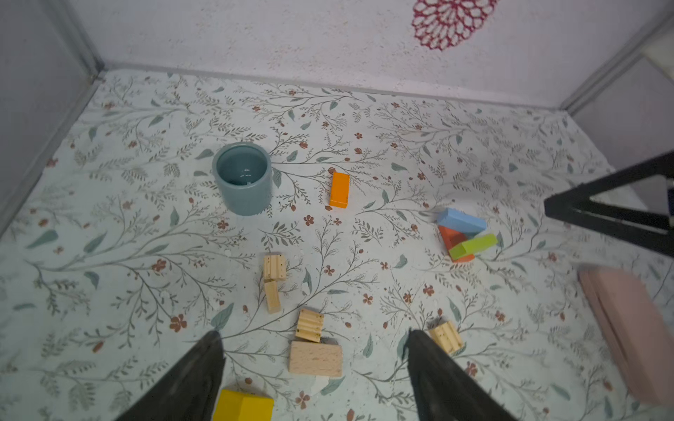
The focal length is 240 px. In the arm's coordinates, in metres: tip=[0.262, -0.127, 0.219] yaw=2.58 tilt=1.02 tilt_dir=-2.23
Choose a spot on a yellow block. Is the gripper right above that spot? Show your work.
Yellow block: pixel (243, 405)
Going straight down, the gripper lands at: (288, 357)
Gap right in the image ≈ -0.041 m
Gap up in the image ≈ -0.039 m
Image right, in the arm's axes = (cos(yaw), sin(yaw)) = (cos(2.58), sin(2.58)) = (-0.846, 0.533)
Image up, in the arm's axes = (-sin(yaw), cos(yaw)) = (-0.533, -0.846)
Move = gap right · image right + gap up · image up = -0.041 · (-0.846, 0.533) + (-0.039) · (-0.533, -0.846) = (0.055, 0.011) m
Target = tip + move = (0.262, -0.127) + (0.055, 0.011) = (0.317, -0.116) m
Length of the move = √(0.055² + 0.011²) = 0.056 m
Lined up (within 0.02 m)? 0.056 ≥ 0.02, so no
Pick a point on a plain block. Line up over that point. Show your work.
Plain block: pixel (316, 359)
Going straight down, the gripper lands at: (288, 357)
Gap right in the image ≈ 0.032 m
Gap up in the image ≈ -0.002 m
Image right, in the arm's axes = (cos(yaw), sin(yaw)) = (cos(2.58), sin(2.58)) = (-0.846, 0.533)
Image up, in the arm's axes = (-sin(yaw), cos(yaw)) = (-0.533, -0.846)
Move = gap right · image right + gap up · image up = 0.032 · (-0.846, 0.533) + (-0.002) · (-0.533, -0.846) = (-0.026, 0.019) m
Target = tip + move = (0.262, -0.127) + (-0.026, 0.019) = (0.236, -0.108) m
Length of the move = √((-0.026)² + 0.019²) = 0.032 m
Lined up before moving (within 0.02 m)? 0.032 ≥ 0.02, so no
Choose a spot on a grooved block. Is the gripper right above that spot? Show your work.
Grooved block: pixel (309, 325)
Going straight down, the gripper lands at: (288, 357)
Gap right in the image ≈ 0.024 m
Gap up in the image ≈ 0.030 m
Image right, in the arm's axes = (cos(yaw), sin(yaw)) = (cos(2.58), sin(2.58)) = (-0.846, 0.533)
Image up, in the arm's axes = (-sin(yaw), cos(yaw)) = (-0.533, -0.846)
Move = gap right · image right + gap up · image up = 0.024 · (-0.846, 0.533) + 0.030 · (-0.533, -0.846) = (-0.036, -0.013) m
Target = tip + move = (0.262, -0.127) + (-0.036, -0.013) = (0.226, -0.140) m
Length of the move = √((-0.036)² + (-0.013)²) = 0.038 m
Lined up (within 0.02 m)? 0.038 ≥ 0.02, so no
